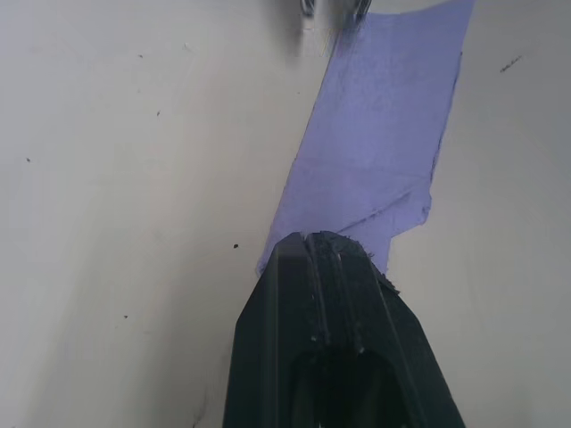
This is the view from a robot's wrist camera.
Does the camera see the surface at (x=353, y=271) from a shorter distance than the surface at (x=272, y=31)?
A: Yes
B: No
A
Depth reading at the surface at (x=369, y=155)?
A: 0.194 metres
B: 0.061 metres
C: 0.347 metres
D: 0.109 metres
D
0.053 metres — is the surface at (x=332, y=102) closer than that to the camera?
A: No
B: Yes
A
